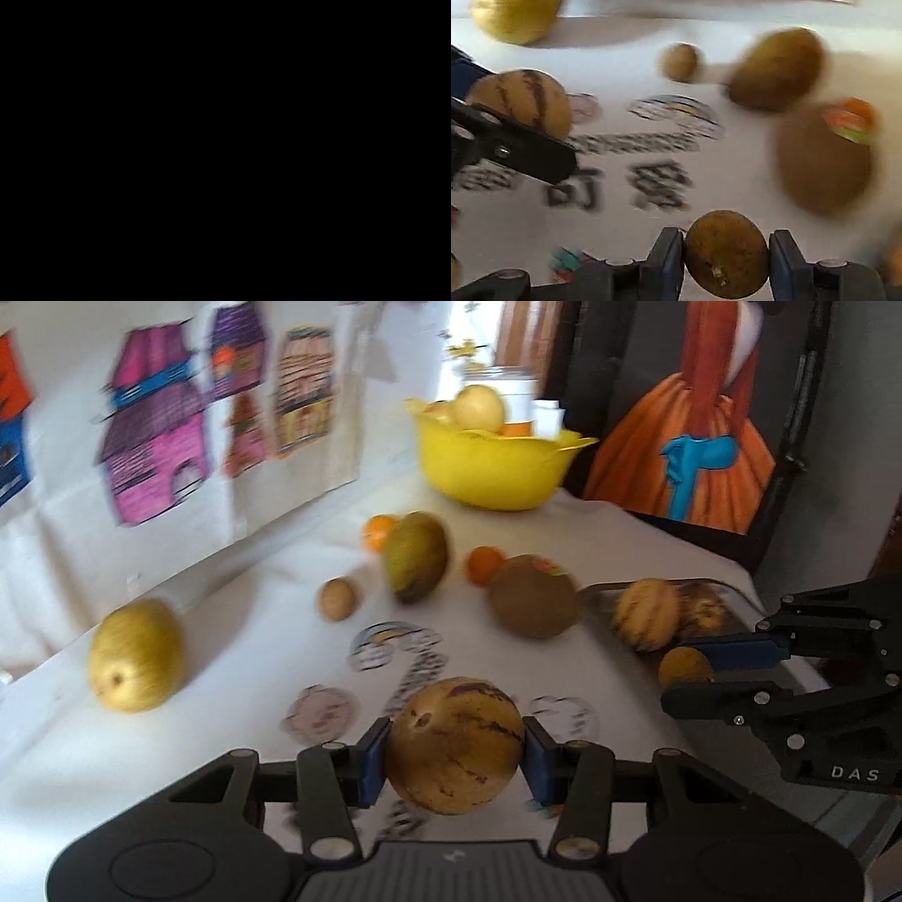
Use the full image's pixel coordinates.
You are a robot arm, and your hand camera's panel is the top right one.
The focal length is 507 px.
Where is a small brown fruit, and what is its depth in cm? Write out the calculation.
Position in the image: (725, 253)
Edge pixels: (726, 210), (726, 299)
Apparent size = 299 - 210 = 89 px
True size ≈ 2.6 cm
Distance = focal length * true size / apparent size = 507 * 2.6 / 89 = 14.8 cm
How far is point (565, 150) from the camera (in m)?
0.201
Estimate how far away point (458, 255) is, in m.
0.206
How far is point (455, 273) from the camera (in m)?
0.197
